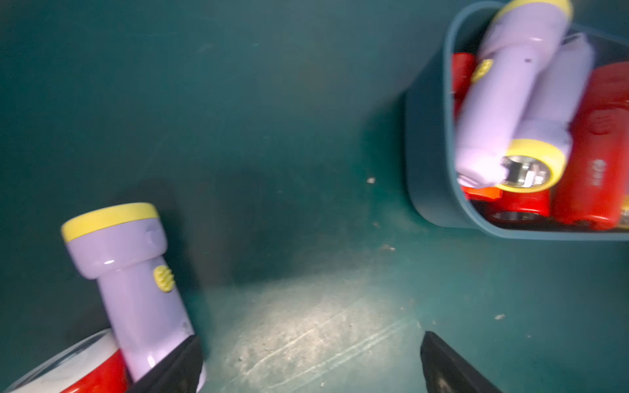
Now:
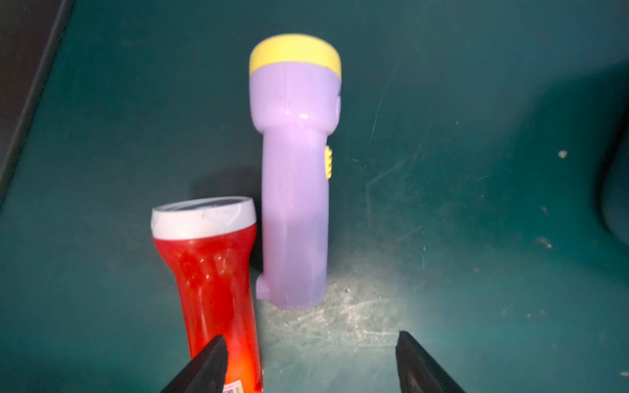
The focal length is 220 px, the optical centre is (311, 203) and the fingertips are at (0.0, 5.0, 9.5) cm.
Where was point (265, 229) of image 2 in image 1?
[121, 356]
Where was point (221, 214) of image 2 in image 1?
[64, 370]
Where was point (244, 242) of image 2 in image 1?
[106, 374]
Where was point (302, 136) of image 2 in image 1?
[130, 271]
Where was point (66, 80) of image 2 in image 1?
out of view
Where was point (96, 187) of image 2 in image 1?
out of view
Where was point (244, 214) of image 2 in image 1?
[94, 355]
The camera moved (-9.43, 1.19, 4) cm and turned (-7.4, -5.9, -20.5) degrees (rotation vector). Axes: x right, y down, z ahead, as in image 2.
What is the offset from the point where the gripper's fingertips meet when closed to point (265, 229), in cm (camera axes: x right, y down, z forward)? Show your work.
In image 1: (121, 356)
Lens distortion: small
With the camera's turn undone = (121, 356) rotated by (7.4, 5.9, 20.5) degrees = (136, 247)
Disparity in x = 136 - 265 = -129 px
Pixels from centre = 136 - 311 = -175 px
Depth = (focal length * move right - pixels from centre * move ahead) / disparity = (220 * (-9.43) - (-175) * 4) / (-129) = (-2074.6 - (-700)) / (-129) = -1374.6 / (-129) = 10.7 cm
Right of the camera = (x - centre x) * depth / focal length = (265 - 311) * 10.7 / 220 = -2.2 cm
Down from the camera = (y - centre y) * depth / focal length = (229 - 203) * 10.7 / 220 = 1.3 cm
From the fingertips = (right, down, depth) - fingertips = (-2.2, 1.3, 10.7) - (0.0, 5.0, 9.5) = (-2.2, -3.7, 1.2) cm
If I closed now, would that point be between the fingertips? no
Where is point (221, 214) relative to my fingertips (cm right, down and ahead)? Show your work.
In image 1: (64, 370)
Lens distortion: small
With the camera's turn undone = (64, 370) rotated by (7.4, 5.9, 20.5) degrees = (91, 240)
Disparity in x = 91 - 221 = -130 px
Pixels from centre = 91 - 311 = -220 px
Depth = (focal length * move right - pixels from centre * move ahead) / disparity = (220 * (-9.43) - (-220) * 4) / (-130) = (-2074.6 - (-880)) / (-130) = -1194.6 / (-130) = 9.2 cm
Right of the camera = (x - centre x) * depth / focal length = (221 - 311) * 9.2 / 220 = -3.8 cm
Down from the camera = (y - centre y) * depth / focal length = (214 - 203) * 9.2 / 220 = 0.5 cm
From the fingertips = (right, down, depth) - fingertips = (-3.8, 0.5, 9.2) - (0.0, 5.0, 9.5) = (-3.8, -4.5, -0.3) cm
If I closed now, would that point be between the fingertips? no
